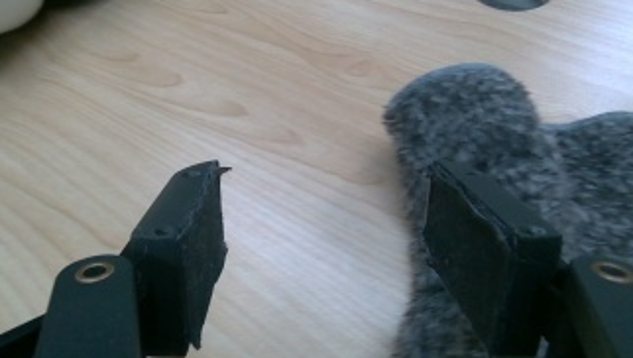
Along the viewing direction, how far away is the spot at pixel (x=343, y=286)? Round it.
0.18 m.

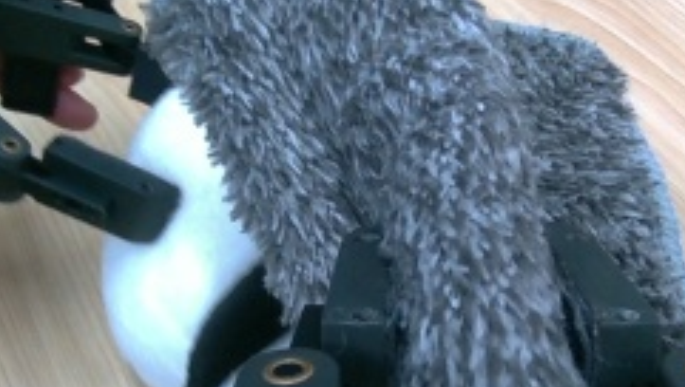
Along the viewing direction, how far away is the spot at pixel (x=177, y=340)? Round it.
0.19 m.

